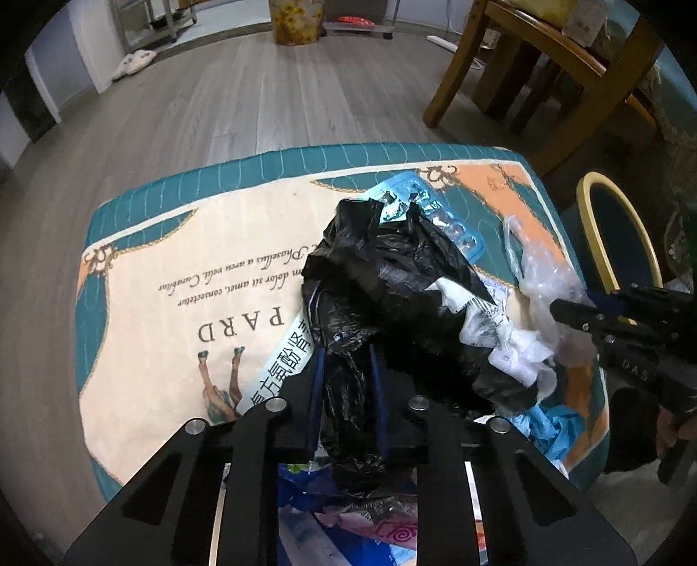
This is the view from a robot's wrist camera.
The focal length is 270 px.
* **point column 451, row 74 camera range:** 0.440 metres.
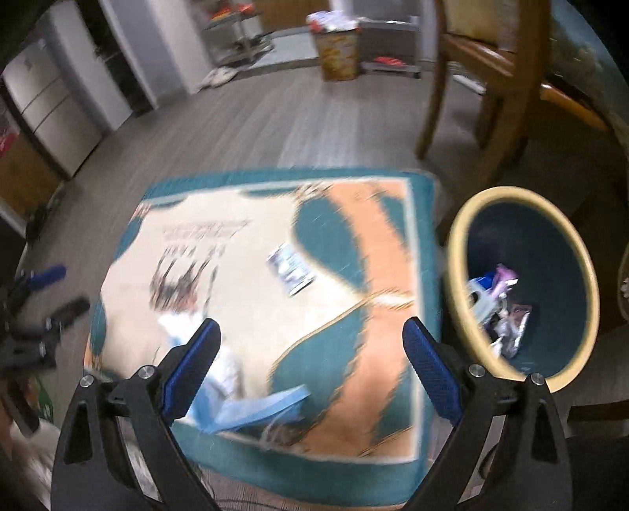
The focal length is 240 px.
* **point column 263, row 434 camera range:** 0.187 metres.
